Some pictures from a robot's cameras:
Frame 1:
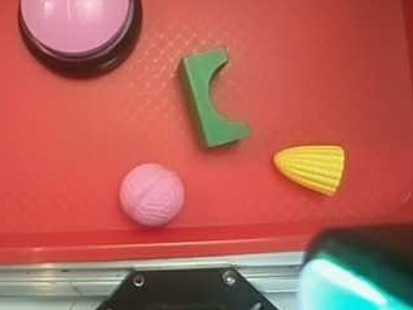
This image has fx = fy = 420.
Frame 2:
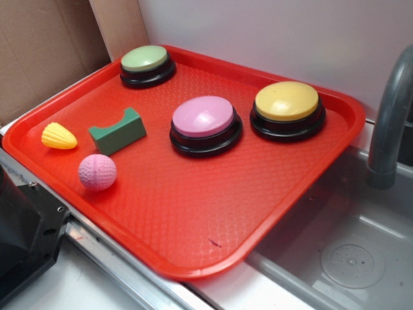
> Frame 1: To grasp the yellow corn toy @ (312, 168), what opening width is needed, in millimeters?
29
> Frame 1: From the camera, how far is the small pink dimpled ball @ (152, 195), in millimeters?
257
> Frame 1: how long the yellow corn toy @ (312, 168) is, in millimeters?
40
